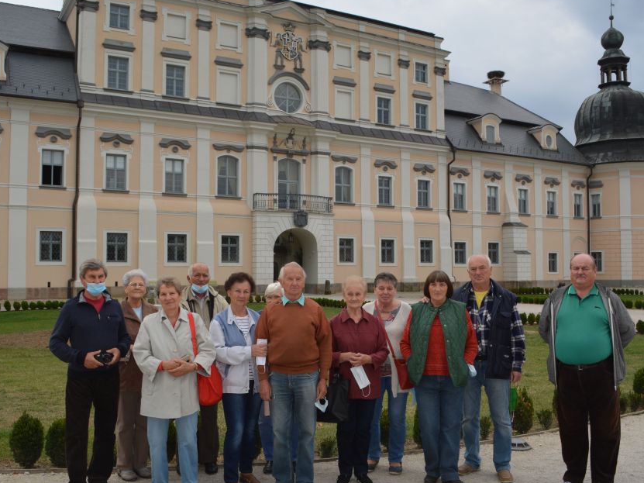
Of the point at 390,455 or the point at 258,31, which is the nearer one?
the point at 390,455

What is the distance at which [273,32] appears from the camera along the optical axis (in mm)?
31281

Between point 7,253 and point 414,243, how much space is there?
19.3 m

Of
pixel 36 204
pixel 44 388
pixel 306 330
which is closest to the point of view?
pixel 306 330

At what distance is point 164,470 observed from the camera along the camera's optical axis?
546 cm

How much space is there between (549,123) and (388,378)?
39.0 m

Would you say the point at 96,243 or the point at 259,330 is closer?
the point at 259,330

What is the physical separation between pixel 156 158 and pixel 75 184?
3.52 meters

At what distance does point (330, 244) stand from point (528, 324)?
14.4 m

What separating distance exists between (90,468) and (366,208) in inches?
1119

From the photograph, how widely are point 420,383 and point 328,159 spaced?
26757mm

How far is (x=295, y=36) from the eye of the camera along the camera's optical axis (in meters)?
31.8

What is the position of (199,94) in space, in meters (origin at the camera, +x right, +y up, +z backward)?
(-5.44, 6.51, -29.59)

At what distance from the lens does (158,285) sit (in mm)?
5698

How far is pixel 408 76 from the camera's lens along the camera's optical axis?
3516 centimetres

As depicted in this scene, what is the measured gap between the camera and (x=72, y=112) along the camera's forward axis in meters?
27.1

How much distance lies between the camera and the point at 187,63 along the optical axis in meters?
29.5

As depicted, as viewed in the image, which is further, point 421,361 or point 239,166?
point 239,166

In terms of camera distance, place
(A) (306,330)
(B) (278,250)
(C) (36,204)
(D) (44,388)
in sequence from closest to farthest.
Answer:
(A) (306,330) → (D) (44,388) → (C) (36,204) → (B) (278,250)

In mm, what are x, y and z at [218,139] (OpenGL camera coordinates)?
(-4619, 4586, -29887)

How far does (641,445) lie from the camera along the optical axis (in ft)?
22.9

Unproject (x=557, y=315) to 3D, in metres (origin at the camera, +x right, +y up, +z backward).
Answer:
(2.06, -0.65, -5.85)

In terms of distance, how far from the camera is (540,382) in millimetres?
10531
